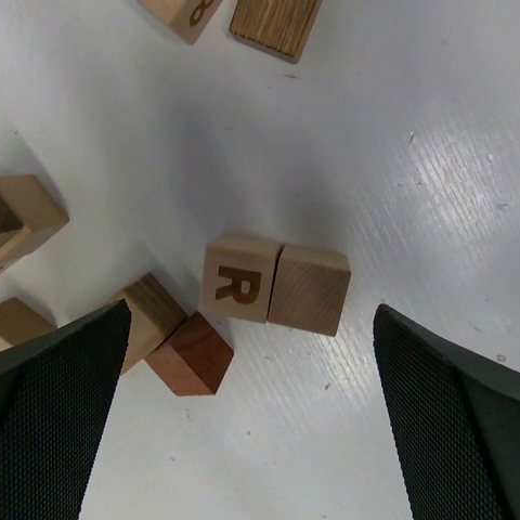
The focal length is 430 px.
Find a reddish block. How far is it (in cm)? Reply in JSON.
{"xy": [192, 353], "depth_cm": 18.4}
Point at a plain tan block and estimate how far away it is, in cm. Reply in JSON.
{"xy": [309, 288], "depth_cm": 17.5}
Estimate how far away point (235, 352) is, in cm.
21.8
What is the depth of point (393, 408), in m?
0.12
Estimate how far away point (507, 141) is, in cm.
17.9
